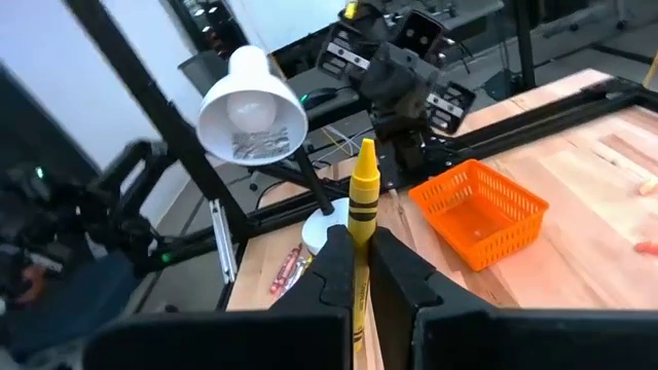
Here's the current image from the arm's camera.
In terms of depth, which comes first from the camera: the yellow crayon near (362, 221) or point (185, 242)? It's the yellow crayon near (362, 221).
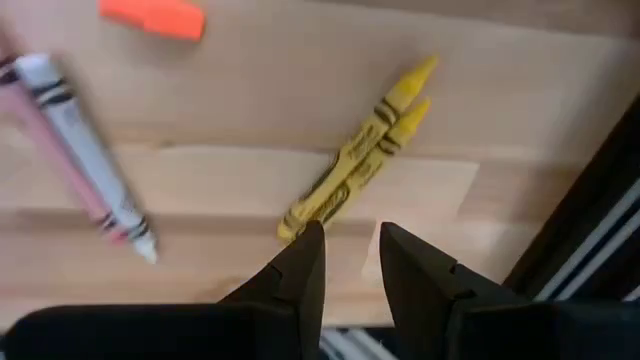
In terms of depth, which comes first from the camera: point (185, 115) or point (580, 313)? It's point (580, 313).
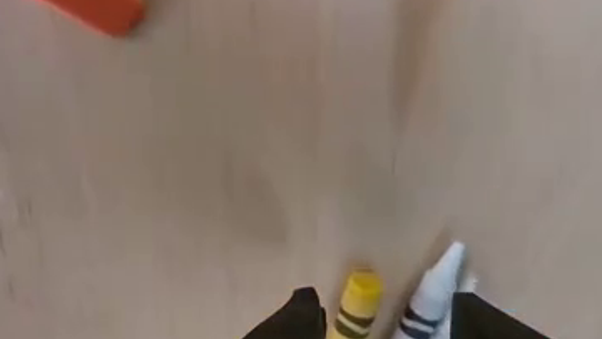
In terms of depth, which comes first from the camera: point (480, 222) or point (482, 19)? It's point (482, 19).
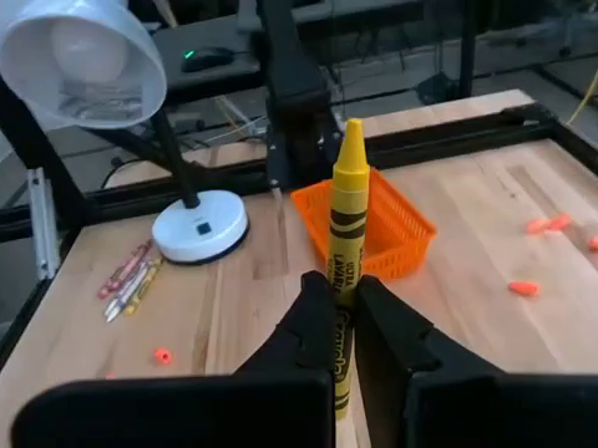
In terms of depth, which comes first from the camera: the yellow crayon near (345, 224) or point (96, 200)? It's the yellow crayon near (345, 224).
